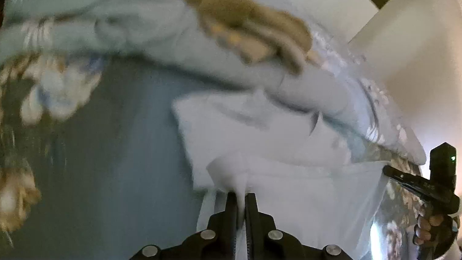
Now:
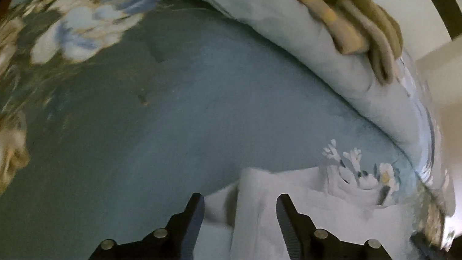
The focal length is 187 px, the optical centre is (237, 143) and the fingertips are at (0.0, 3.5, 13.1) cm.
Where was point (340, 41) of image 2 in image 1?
[246, 56]
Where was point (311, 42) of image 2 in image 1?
[223, 64]
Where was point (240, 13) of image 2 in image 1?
[167, 59]
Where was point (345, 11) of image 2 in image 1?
[247, 29]
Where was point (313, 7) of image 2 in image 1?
[219, 37]
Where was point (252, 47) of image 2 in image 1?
[181, 82]
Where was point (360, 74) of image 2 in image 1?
[271, 74]
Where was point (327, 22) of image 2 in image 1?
[232, 45]
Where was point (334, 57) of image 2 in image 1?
[244, 69]
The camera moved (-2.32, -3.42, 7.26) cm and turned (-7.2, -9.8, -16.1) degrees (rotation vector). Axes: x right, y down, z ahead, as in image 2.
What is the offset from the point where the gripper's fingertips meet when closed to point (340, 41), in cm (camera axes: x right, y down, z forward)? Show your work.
In image 1: (246, 56)
Lens distortion: too large to triangulate
Depth by eye ≈ 18.1 cm
Right of the camera ≈ 12.8 cm
Down from the camera ≈ -12.7 cm
Offset = (right, down, depth) − fingertips = (12.8, -12.7, 18.1) − (0.0, 3.5, 13.1) = (12.8, -16.2, 5.0) cm
Between the fingers? no
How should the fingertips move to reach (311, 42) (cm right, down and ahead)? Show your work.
In image 1: (223, 64)
Lens distortion: too large to triangulate
Depth by eye ≈ 18.0 cm
Right of the camera ≈ 8.6 cm
Down from the camera ≈ -11.7 cm
Offset = (right, down, depth) − fingertips = (8.6, -11.7, 18.0) − (0.0, 3.5, 13.1) = (8.6, -15.2, 4.9) cm
Between the fingers? no
